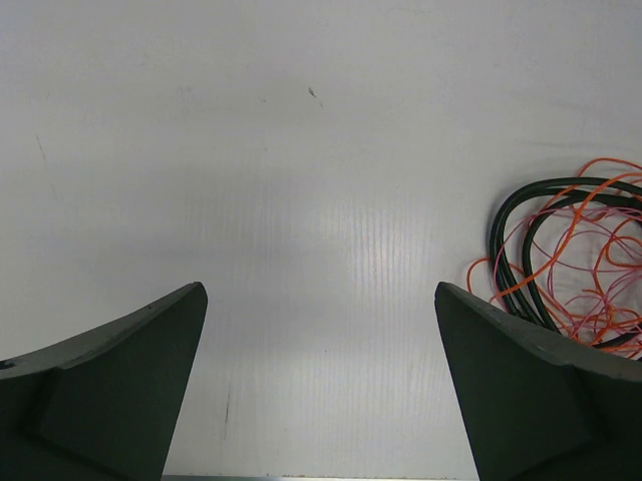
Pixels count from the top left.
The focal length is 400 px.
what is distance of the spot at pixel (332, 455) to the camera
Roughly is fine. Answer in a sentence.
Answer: The camera is separated from the spot at pixel (332, 455) by 278 millimeters.
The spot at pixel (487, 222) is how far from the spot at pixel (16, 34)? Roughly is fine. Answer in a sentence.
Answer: The 3D distance between the spot at pixel (16, 34) and the spot at pixel (487, 222) comes to 340 millimeters.
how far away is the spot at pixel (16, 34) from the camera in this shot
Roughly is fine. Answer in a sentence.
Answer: In camera coordinates, the spot at pixel (16, 34) has a depth of 254 millimeters.
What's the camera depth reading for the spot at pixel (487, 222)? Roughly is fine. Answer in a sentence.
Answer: Seen from the camera, the spot at pixel (487, 222) lies at a depth of 280 millimeters.
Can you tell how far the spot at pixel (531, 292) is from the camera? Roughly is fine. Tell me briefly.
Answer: The spot at pixel (531, 292) sits 275 millimeters from the camera.
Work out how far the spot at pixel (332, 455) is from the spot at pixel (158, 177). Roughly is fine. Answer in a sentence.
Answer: The Euclidean distance from the spot at pixel (332, 455) to the spot at pixel (158, 177) measures 228 millimeters.
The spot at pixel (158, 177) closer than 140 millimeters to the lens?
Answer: no
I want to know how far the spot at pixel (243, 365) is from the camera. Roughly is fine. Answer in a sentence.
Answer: Measured from the camera, the spot at pixel (243, 365) is 271 millimeters away.
